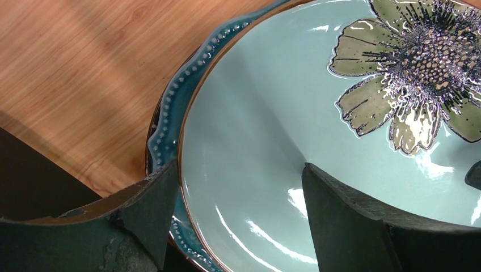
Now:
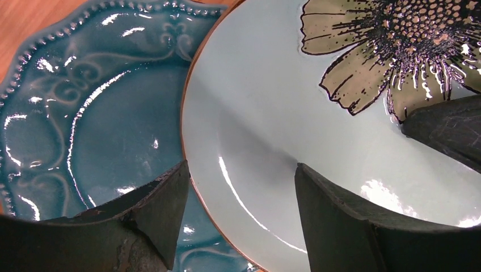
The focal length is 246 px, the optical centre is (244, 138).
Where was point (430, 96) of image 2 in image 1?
moved
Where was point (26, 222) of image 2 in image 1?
on the gripper
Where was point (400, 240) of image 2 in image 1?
on the gripper
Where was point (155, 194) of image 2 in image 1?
on the gripper
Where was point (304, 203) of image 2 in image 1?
on the gripper
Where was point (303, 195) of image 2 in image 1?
on the gripper
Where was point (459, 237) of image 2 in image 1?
on the gripper
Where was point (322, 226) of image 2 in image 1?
on the gripper
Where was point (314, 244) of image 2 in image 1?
on the gripper
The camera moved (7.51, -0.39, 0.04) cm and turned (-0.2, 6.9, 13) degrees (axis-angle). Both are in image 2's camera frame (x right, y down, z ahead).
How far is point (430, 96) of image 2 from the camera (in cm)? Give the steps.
Match in image 1: it moved, so can't triangulate
Depth by eye ≈ 11.9 cm
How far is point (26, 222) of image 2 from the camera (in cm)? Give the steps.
Match in image 1: it moves with the camera, so can't triangulate
Depth by eye ≈ 4.0 cm
